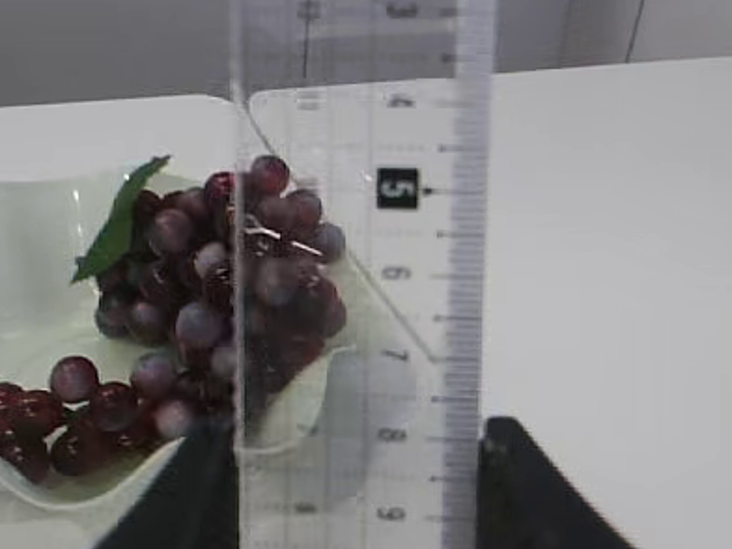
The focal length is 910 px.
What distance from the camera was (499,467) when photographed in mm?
101

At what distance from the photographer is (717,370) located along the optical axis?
0.474 m

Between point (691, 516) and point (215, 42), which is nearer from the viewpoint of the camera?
point (691, 516)

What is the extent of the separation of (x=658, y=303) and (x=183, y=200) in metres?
0.284

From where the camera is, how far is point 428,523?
0.120 meters

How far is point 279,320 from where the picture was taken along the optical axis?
0.117 metres

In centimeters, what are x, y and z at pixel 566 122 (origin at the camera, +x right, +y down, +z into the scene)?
(16.5, -12.5, 75.2)

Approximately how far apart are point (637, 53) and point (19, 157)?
2.895ft

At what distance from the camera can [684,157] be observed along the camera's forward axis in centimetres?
70.8

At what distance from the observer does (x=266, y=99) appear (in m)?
0.111

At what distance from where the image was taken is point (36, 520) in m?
0.347

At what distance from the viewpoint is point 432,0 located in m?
0.106

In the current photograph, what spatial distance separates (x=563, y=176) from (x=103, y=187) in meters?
0.337

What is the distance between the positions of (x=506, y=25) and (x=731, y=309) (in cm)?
86.9

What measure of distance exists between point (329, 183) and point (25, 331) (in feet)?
1.189

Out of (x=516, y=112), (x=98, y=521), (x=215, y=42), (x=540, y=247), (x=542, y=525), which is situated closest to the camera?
(x=542, y=525)

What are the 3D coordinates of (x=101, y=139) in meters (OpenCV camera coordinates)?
(-0.183, -0.094, 0.633)

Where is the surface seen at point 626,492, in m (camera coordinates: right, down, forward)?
(0.110, 0.092, 0.393)

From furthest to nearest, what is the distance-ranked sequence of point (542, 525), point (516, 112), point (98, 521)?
point (516, 112) → point (98, 521) → point (542, 525)

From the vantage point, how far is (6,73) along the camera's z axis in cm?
103.5

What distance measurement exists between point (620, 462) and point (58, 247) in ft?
0.938

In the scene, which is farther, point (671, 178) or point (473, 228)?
point (671, 178)

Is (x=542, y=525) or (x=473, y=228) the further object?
(x=473, y=228)
